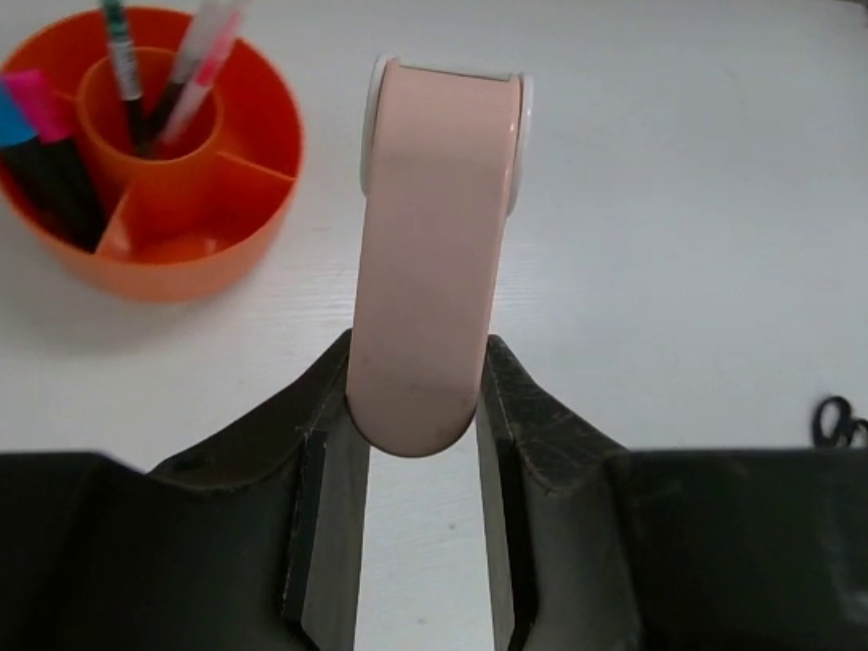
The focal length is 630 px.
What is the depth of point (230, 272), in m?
0.351
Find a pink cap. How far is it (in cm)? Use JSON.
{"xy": [29, 90], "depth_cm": 28.6}
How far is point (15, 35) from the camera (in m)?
0.395
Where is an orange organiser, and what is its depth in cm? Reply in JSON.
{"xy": [197, 211], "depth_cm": 35.4}
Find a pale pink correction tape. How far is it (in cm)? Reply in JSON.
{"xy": [441, 138], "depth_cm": 9.1}
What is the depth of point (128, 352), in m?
0.366
